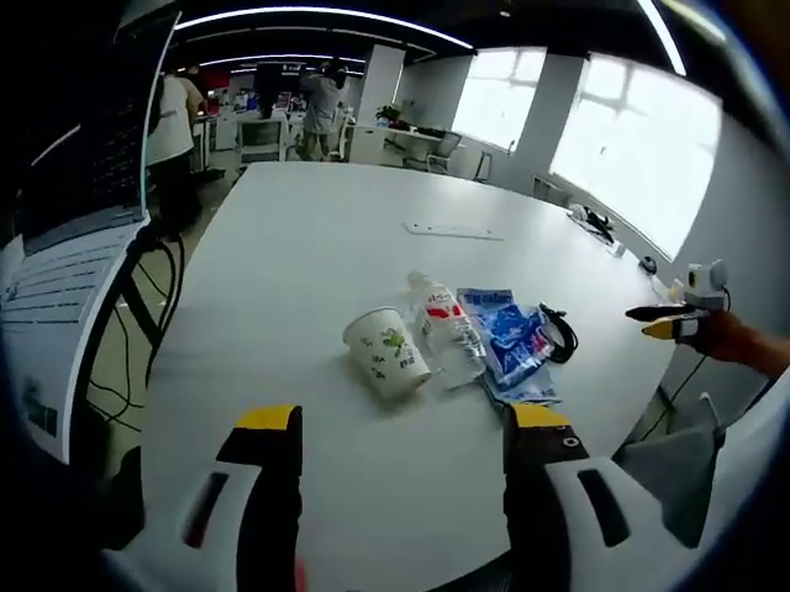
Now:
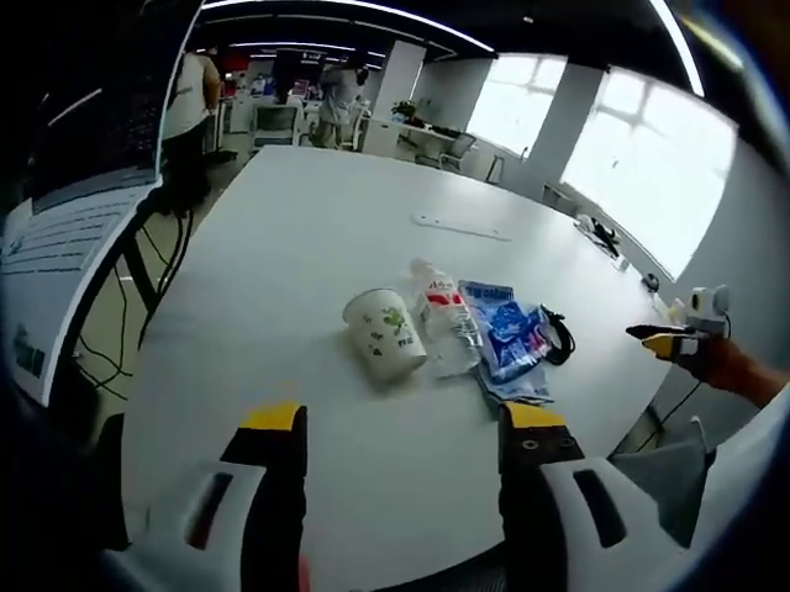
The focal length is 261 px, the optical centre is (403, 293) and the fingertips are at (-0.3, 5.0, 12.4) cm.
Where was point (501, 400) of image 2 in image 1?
[508, 404]
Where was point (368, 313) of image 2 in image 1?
[368, 337]
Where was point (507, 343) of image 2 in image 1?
[510, 349]
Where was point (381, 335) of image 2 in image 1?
[383, 358]
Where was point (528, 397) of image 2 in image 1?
[536, 401]
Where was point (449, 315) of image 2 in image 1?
[450, 327]
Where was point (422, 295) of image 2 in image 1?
[422, 309]
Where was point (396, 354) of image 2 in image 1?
[399, 375]
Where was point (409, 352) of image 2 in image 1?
[411, 372]
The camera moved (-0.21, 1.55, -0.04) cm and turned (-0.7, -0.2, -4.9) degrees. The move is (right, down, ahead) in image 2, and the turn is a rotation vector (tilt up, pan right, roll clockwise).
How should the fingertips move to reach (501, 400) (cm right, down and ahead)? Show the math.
Same point in image 1: (508, 404)
Lens distortion: too large to triangulate
Estimated depth ≈ 25.8 cm
Right of the camera ≈ 10.9 cm
Down from the camera ≈ 11.8 cm
Offset = (right, down, depth) − fingertips = (10.9, 11.8, 25.8) − (-0.3, 5.0, 12.4) = (11.2, 6.8, 13.4) cm
Would closing now pinch that exact spot? no
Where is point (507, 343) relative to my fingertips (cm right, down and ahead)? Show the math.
Same point in image 1: (510, 349)
Lens distortion: too large to triangulate
Estimated depth ≈ 31.6 cm
Right of the camera ≈ 13.6 cm
Down from the camera ≈ 6.5 cm
Offset = (right, down, depth) − fingertips = (13.6, 6.5, 31.6) − (-0.3, 5.0, 12.4) = (13.9, 1.5, 19.2) cm
Would closing now pinch that exact spot? no
